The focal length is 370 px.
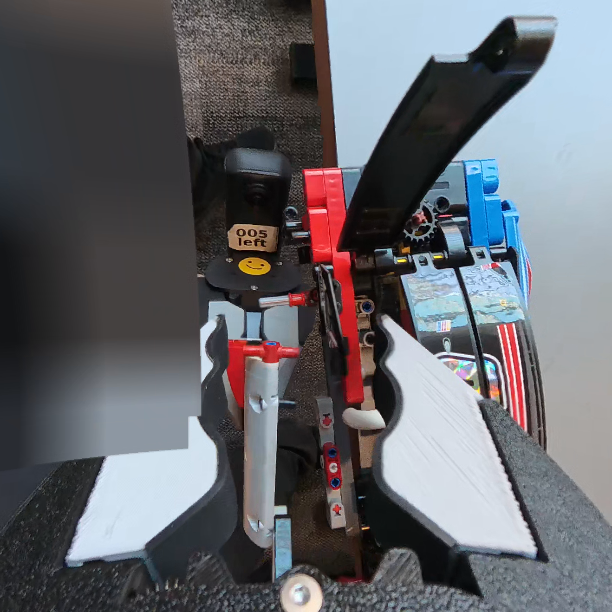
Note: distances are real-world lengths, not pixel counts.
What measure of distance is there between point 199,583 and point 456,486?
0.05 m

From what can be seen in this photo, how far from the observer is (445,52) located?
0.777 ft

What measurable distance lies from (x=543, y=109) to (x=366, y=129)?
0.11 m

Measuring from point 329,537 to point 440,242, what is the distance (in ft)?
2.85

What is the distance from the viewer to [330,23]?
0.23m

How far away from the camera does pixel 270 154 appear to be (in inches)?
10.36

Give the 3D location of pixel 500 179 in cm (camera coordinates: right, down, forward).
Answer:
(11.6, -7.2, 23.6)

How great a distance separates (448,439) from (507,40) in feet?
0.24

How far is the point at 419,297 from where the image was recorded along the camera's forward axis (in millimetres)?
155

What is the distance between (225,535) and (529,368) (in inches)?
5.33

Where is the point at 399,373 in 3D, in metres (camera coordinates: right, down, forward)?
(0.026, 0.019, 0.101)

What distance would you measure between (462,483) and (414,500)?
0.035 feet

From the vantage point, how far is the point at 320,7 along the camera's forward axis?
24.0 centimetres

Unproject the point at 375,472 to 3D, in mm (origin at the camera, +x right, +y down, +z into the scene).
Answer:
(14, 33, 70)

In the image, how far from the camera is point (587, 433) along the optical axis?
0.23 meters

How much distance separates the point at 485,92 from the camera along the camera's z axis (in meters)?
0.09

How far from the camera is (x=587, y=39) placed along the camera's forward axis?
0.830 ft

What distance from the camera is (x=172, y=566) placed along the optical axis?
0.06m
